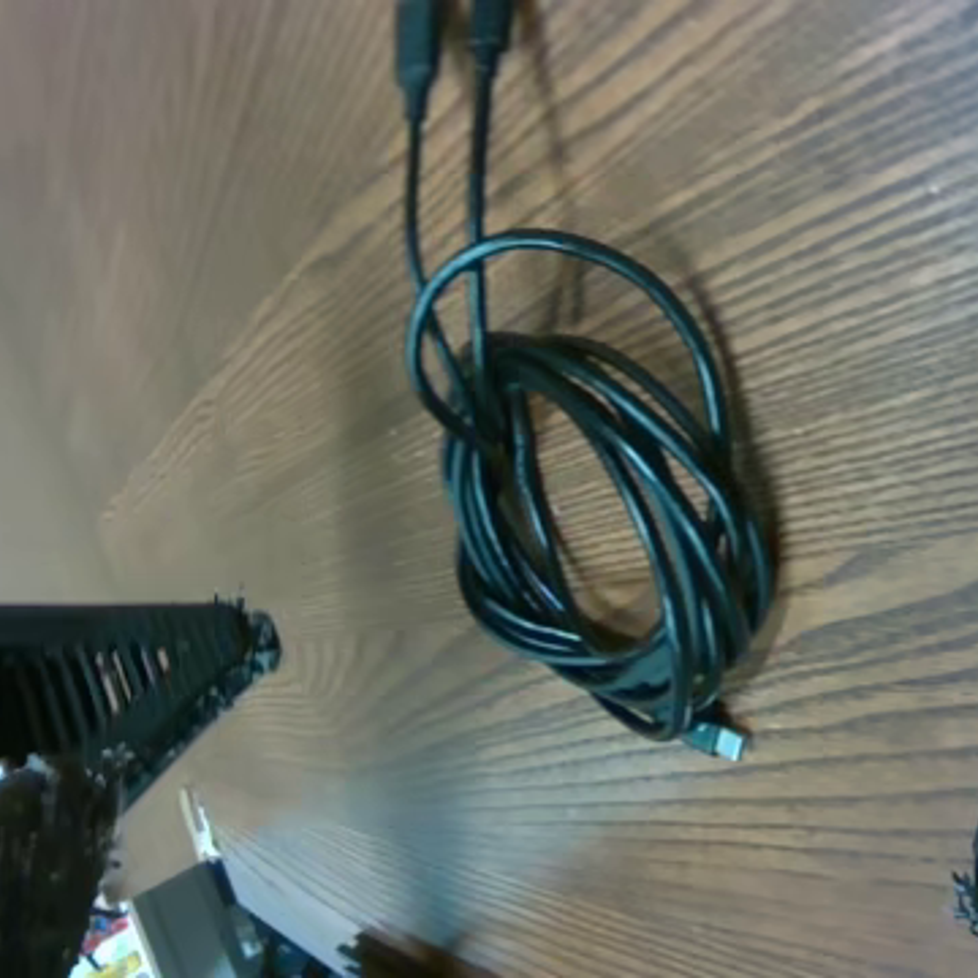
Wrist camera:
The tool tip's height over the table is 120 mm.
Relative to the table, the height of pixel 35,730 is 152 mm.
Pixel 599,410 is 26 mm above the table.
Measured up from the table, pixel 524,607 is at 18 mm.
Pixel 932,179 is 0 mm above the table.
